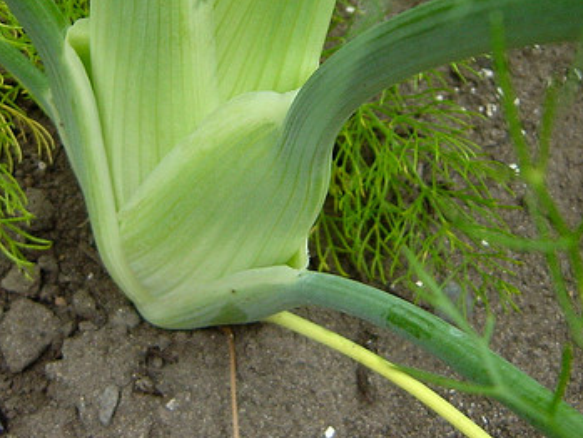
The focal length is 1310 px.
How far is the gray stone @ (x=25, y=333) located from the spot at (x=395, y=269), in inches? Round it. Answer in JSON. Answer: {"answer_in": 5}
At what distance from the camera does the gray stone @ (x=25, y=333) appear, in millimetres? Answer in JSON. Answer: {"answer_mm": 461}
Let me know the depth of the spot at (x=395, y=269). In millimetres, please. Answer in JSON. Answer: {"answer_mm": 496}
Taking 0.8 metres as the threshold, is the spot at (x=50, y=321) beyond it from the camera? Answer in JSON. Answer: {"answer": false}
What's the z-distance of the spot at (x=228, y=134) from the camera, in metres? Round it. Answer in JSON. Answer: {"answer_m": 0.40}
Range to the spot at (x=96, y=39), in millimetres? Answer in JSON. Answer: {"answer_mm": 421}
